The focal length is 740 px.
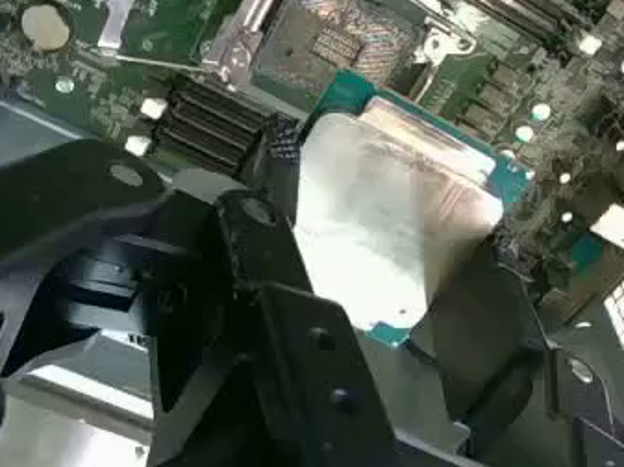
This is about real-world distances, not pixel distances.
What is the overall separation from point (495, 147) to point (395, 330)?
199 millimetres

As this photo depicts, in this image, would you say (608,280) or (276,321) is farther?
(608,280)

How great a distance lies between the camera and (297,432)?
0.07 m

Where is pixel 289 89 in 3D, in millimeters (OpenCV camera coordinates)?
(-10, -63, 327)

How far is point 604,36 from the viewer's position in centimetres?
30.7

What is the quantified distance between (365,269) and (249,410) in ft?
0.24

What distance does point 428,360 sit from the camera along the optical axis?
34.1 centimetres

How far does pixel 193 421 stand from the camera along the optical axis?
0.10 metres

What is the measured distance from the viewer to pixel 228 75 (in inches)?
12.68

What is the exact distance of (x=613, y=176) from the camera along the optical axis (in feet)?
1.12

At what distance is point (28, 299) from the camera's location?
89mm

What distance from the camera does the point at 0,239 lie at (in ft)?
0.27

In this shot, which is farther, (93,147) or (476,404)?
(476,404)

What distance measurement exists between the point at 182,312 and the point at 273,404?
0.110ft

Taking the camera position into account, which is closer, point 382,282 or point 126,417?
point 382,282

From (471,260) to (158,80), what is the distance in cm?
21.9

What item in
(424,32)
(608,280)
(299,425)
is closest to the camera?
(299,425)

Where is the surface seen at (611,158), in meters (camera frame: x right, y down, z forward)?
(0.140, -0.035, 0.340)

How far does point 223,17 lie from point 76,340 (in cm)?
23.9

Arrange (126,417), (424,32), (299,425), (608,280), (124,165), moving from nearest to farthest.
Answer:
(299,425)
(124,165)
(126,417)
(424,32)
(608,280)

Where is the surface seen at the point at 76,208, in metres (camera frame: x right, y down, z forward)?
(-0.029, -0.003, 0.093)

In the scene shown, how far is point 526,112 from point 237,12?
13.4cm

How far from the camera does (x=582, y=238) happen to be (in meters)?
0.36
